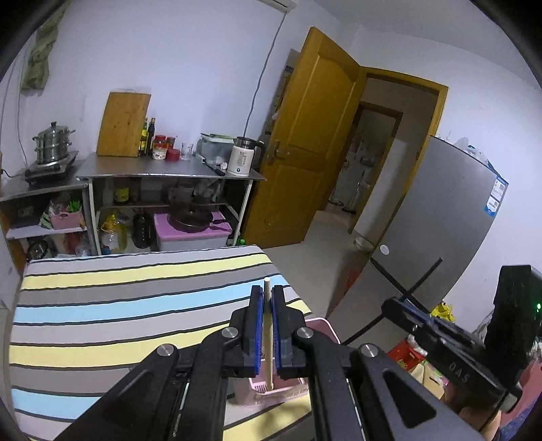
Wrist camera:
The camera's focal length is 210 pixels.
Checking pixel x=212, y=241 against pixel x=229, y=291, the farther from the camera turns out to be pixel x=212, y=241.
distance from pixel x=377, y=182 to pixel x=212, y=241 is roughly eight feet
In the real scene, pixel x=240, y=165 and pixel x=132, y=241 are separated by three feet, point to point.
With pixel x=100, y=266 set to zero depth, pixel x=132, y=241 sits at three feet.
The distance from the camera to pixel x=377, y=182 comes out to eight feet.
From the viewpoint of this photo, pixel x=240, y=165 is four feet away.
